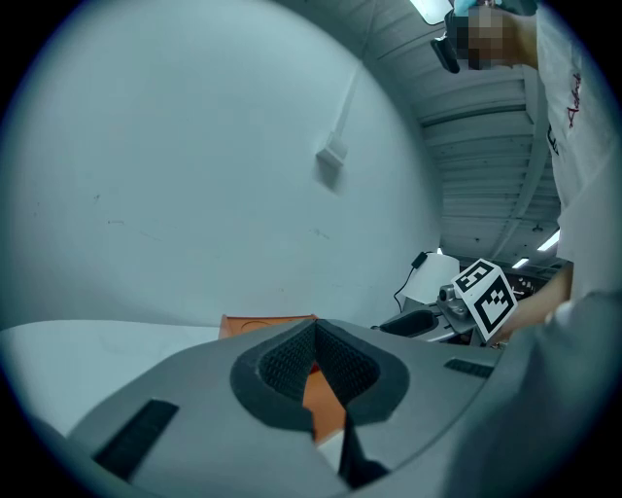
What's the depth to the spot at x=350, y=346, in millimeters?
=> 65 millimeters
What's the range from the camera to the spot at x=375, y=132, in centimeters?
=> 58.5 centimeters
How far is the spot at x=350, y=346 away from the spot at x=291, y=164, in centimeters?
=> 42.1 centimeters
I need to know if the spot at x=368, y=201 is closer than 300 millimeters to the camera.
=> no
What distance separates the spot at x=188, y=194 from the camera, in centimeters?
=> 24.5 centimeters
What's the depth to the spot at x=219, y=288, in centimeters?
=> 30.1 centimeters
